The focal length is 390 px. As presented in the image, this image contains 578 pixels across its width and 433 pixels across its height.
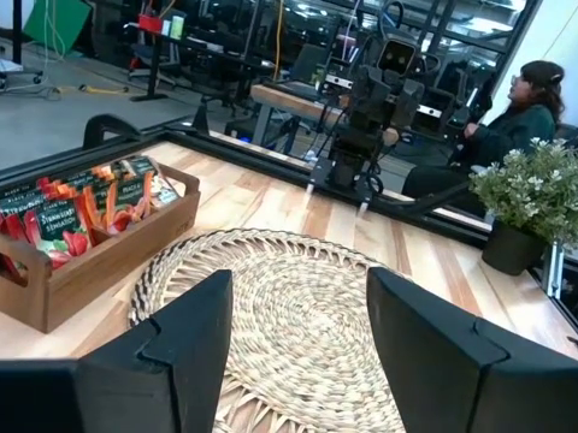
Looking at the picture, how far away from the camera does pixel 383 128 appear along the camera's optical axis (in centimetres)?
67.4

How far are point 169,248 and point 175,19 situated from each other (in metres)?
3.159

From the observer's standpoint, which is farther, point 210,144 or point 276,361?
point 210,144

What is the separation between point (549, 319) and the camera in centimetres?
53.9

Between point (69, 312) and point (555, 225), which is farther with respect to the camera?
point (555, 225)

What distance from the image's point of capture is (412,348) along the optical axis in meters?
0.080

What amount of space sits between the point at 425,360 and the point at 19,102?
12.118 feet

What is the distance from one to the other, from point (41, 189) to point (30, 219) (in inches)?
1.44

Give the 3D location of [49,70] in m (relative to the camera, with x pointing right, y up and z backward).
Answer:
(-2.315, 1.417, -3.635)

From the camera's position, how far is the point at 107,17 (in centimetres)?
367.2

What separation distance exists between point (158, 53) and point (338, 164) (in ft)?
10.176

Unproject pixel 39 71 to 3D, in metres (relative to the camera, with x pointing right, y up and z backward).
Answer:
(-2.237, 1.299, -3.354)

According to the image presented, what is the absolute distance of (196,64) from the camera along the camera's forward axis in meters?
3.378

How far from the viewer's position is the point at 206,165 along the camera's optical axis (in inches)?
26.48

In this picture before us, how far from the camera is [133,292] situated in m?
0.336

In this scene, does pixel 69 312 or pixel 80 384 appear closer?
pixel 80 384

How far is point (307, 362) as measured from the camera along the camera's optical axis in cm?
32.0
